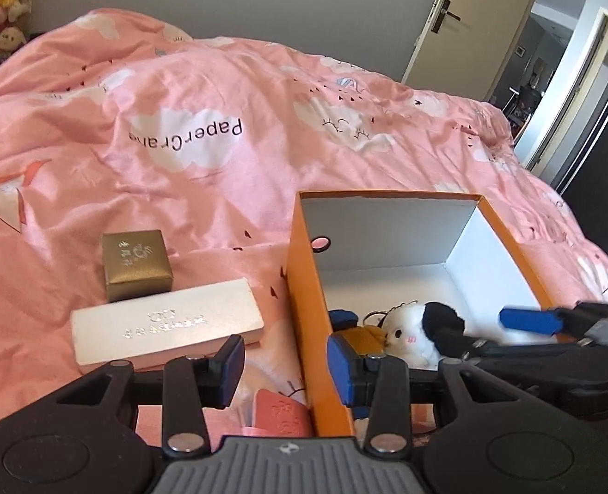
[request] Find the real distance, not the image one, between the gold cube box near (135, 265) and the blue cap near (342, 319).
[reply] 18.0cm
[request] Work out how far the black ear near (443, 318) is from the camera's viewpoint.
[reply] 25.8cm
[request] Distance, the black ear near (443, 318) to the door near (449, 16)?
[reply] 225.9cm
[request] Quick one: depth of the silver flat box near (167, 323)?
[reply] 25.4cm
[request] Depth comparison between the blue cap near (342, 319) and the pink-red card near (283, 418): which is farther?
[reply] the blue cap
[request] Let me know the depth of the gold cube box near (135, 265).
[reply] 26.6cm
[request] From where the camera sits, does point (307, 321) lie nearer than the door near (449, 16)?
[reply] yep
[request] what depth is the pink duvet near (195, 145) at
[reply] 46.0cm
